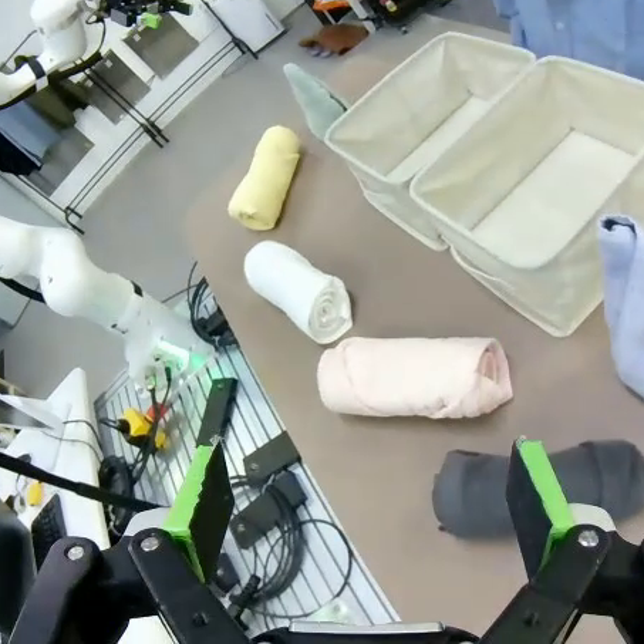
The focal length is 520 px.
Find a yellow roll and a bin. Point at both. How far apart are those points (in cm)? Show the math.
Yellow roll: at (258, 202), depth ≈ 89.4 cm
Bin: at (582, 142), depth ≈ 66.8 cm
Gap across the image ≈ 50.3 cm
Depth gap = 89.4 - 66.8 = 22.6 cm
Distance = sqrt(gap across the image^2 + depth gap^2) = sqrt(50.3^2 + 22.6^2) = 55.1 cm
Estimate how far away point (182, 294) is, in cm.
125.8
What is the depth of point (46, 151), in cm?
353.9
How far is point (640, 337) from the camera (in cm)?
41.4
